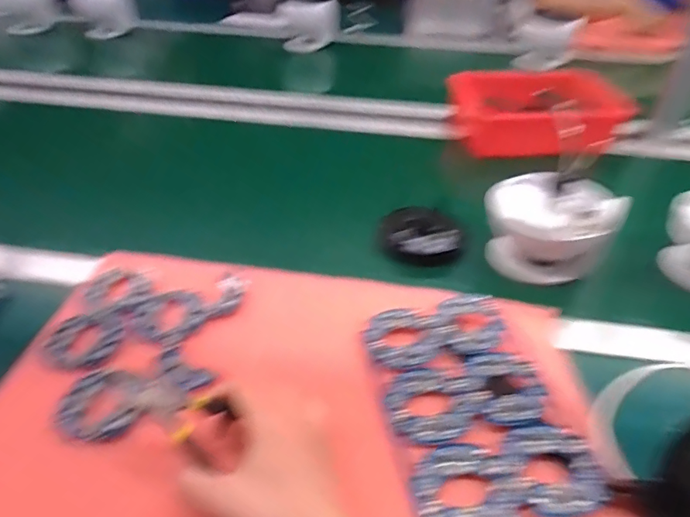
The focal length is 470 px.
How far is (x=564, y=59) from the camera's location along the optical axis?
3.445 ft

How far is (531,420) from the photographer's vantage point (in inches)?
14.48

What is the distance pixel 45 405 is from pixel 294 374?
199mm

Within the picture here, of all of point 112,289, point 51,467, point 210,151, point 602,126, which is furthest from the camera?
point 210,151

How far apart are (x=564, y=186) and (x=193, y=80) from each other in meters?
1.032

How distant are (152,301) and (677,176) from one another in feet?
2.756

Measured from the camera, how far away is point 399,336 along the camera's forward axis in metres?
0.433

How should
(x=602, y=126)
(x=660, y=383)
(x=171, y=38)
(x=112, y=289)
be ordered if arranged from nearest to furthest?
1. (x=660, y=383)
2. (x=112, y=289)
3. (x=602, y=126)
4. (x=171, y=38)

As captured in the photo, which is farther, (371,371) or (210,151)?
(210,151)

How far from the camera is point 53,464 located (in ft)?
1.142

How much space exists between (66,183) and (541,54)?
105.8 cm

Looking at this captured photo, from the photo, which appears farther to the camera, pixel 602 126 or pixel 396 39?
pixel 396 39

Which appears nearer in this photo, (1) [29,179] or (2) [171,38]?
(1) [29,179]

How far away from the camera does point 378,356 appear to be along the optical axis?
418mm

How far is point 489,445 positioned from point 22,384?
1.241 ft

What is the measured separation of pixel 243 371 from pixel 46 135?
717mm

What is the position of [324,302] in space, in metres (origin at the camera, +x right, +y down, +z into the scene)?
(-0.020, 0.044, 0.476)

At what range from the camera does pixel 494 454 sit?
1.146 ft

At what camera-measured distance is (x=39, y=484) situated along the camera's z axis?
341 millimetres

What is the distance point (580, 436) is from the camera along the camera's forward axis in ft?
1.164

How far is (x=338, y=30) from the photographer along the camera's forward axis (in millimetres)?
1142

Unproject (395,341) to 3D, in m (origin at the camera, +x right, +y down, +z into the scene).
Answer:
(0.045, 0.075, 0.429)

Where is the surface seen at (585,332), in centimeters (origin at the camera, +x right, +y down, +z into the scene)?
(23.0, 7.1, 45.3)
